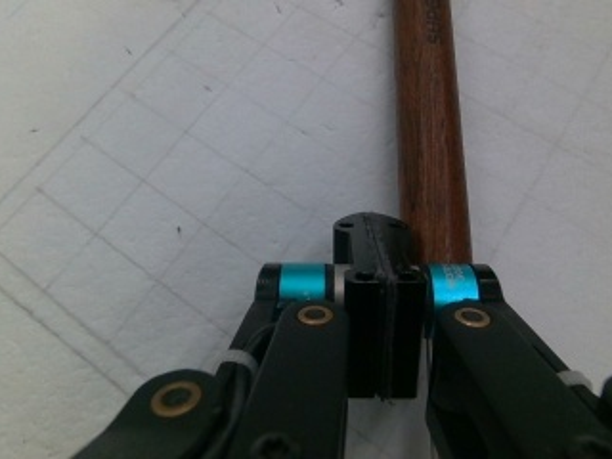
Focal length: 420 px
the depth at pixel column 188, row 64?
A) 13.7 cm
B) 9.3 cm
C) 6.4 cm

A)

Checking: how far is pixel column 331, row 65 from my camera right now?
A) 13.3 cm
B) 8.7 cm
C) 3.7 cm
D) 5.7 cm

A)

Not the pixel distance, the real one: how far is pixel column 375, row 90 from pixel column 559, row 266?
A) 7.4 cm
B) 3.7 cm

A)

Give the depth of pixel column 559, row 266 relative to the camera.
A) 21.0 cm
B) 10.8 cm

B)

